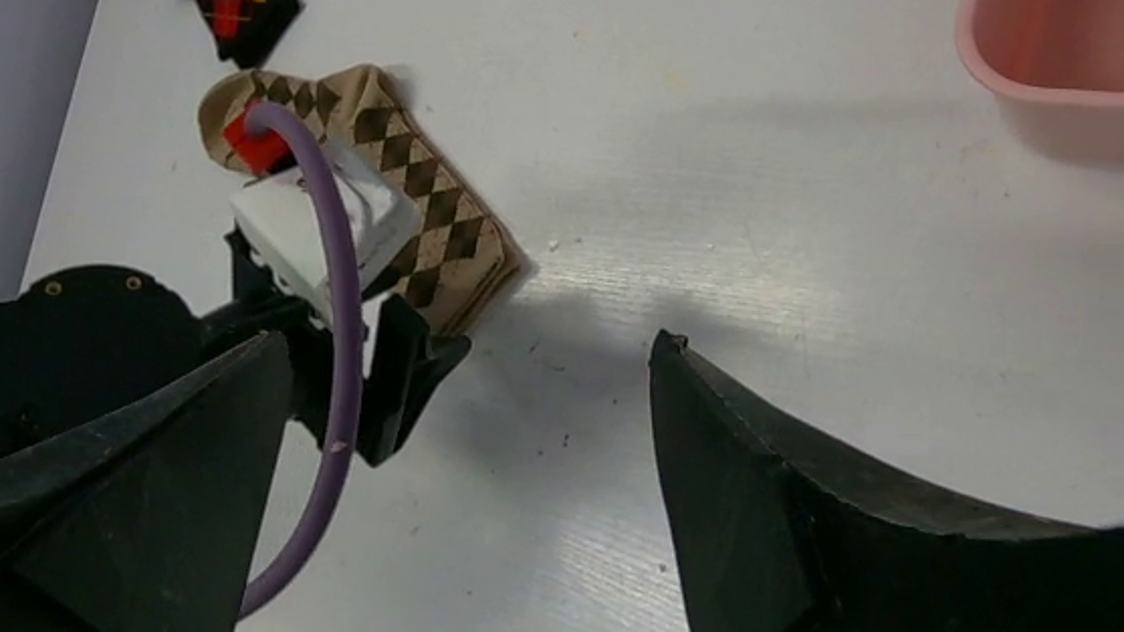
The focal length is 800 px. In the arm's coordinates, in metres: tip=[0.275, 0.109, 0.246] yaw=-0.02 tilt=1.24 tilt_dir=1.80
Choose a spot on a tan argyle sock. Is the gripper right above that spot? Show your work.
Tan argyle sock: pixel (453, 269)
Going straight down, the gripper lands at: (818, 426)
Gap right in the picture ≈ -0.188 m
Gap up in the picture ≈ 0.094 m
Picture right, in the arm's axes = (cos(yaw), sin(yaw)) = (cos(-0.02), sin(-0.02)) = (1.000, -0.020)
Picture up, in the arm's axes = (-sin(yaw), cos(yaw)) = (0.020, 1.000)
Move = gap right × picture right + gap up × picture up = -0.188 × (1.000, -0.020) + 0.094 × (0.020, 1.000) = (-0.186, 0.098) m
New position = tip + move = (0.275, 0.109) + (-0.186, 0.098) = (0.089, 0.207) m
Distance to move = √((-0.186)² + 0.098²) = 0.210 m
Lined up (within 0.02 m)? 0.210 ≥ 0.02, so no
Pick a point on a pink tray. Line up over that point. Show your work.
Pink tray: pixel (1040, 17)
Going straight down, the gripper lands at: (818, 426)
Gap right in the picture ≈ 0.104 m
Gap up in the picture ≈ 0.155 m
Picture right, in the arm's axes = (cos(yaw), sin(yaw)) = (cos(-0.02), sin(-0.02)) = (1.000, -0.020)
Picture up, in the arm's axes = (-sin(yaw), cos(yaw)) = (0.020, 1.000)
Move = gap right × picture right + gap up × picture up = 0.104 × (1.000, -0.020) + 0.155 × (0.020, 1.000) = (0.107, 0.153) m
New position = tip + move = (0.275, 0.109) + (0.107, 0.153) = (0.382, 0.262) m
Distance to move = √(0.107² + 0.153²) = 0.187 m
Lined up already (within 0.02 m)? 0.187 ≥ 0.02, so no
